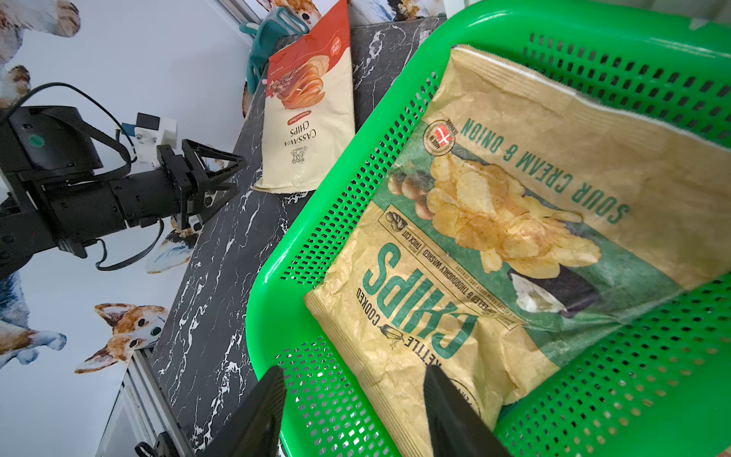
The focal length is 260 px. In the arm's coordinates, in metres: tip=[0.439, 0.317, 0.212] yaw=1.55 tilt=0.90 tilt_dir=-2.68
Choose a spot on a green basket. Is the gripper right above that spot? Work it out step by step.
Green basket: at (640, 397)
Spot straight below the gripper: (443, 344)
Error right in the picture ≈ 0.109 m
Error up in the picture ≈ -0.018 m
Picture right, in the arm's axes = (cos(yaw), sin(yaw)) = (cos(1.55), sin(1.55)) = (0.021, 1.000)
Picture up, in the arm's axes = (-sin(yaw), cos(yaw)) = (-1.000, 0.021)
Move = error right · picture right + error up · picture up = 0.109 · (0.021, 1.000) + (-0.018) · (-1.000, 0.021) = (0.020, 0.109) m
Target = tip + move = (0.439, 0.317) + (0.020, 0.109) = (0.459, 0.426) m
Length of the move = √(0.020² + 0.109²) = 0.111 m
Lined up (within 0.02 m)? 0.111 ≥ 0.02, so no
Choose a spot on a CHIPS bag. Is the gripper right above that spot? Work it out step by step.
CHIPS bag: at (549, 214)
Spot straight below the gripper: (443, 344)
Error right in the picture ≈ 0.086 m
Error up in the picture ≈ 0.088 m
Picture right, in the arm's axes = (cos(yaw), sin(yaw)) = (cos(1.55), sin(1.55)) = (0.021, 1.000)
Picture up, in the arm's axes = (-sin(yaw), cos(yaw)) = (-1.000, 0.021)
Move = error right · picture right + error up · picture up = 0.086 · (0.021, 1.000) + 0.088 · (-1.000, 0.021) = (-0.086, 0.088) m
Target = tip + move = (0.439, 0.317) + (-0.086, 0.088) = (0.353, 0.405) m
Length of the move = √((-0.086)² + 0.088²) = 0.123 m
Lined up (within 0.02 m)? 0.123 ≥ 0.02, so no
